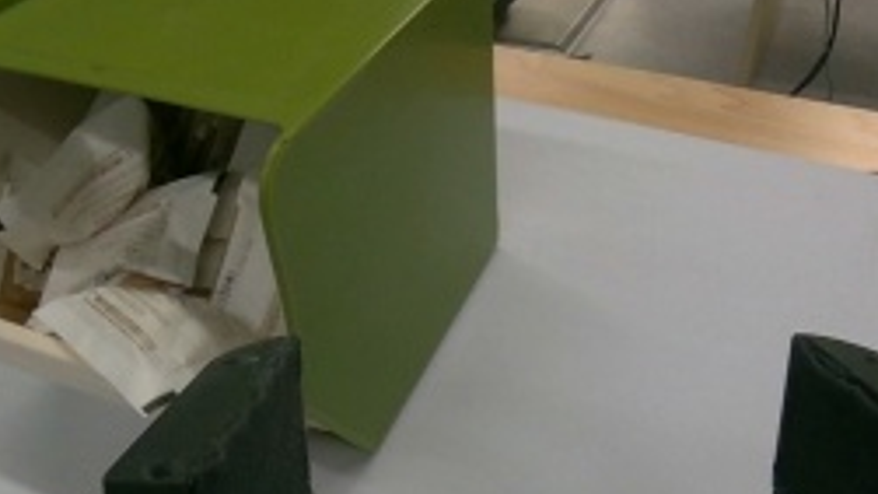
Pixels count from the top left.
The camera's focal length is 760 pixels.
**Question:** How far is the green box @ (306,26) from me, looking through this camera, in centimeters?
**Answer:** roughly 21.0 cm

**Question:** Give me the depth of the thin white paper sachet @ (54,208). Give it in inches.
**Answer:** roughly 8.9 in

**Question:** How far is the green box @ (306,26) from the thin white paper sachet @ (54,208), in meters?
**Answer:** roughly 0.094 m

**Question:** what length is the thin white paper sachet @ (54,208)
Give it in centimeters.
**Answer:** roughly 5.7 cm

